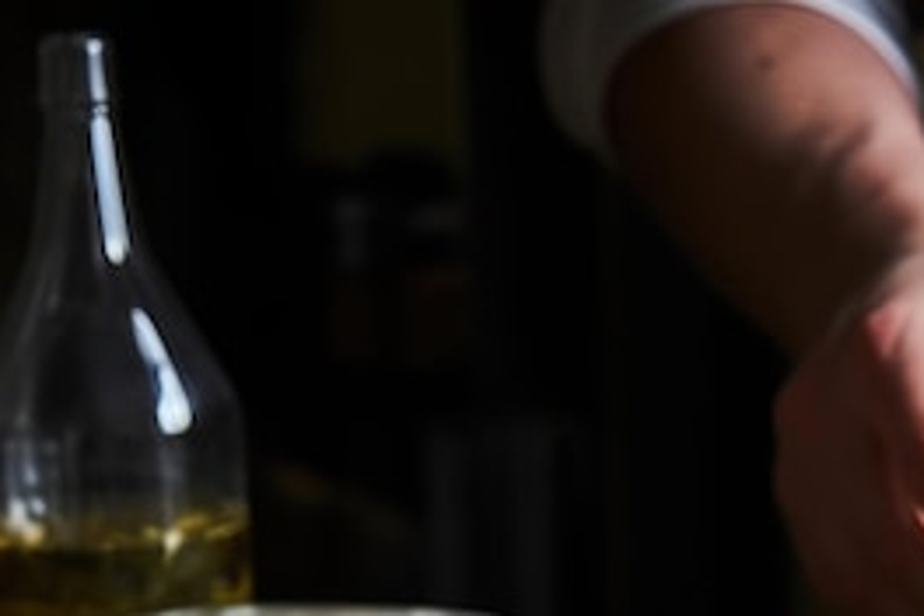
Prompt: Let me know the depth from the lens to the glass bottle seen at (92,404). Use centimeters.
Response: 133cm

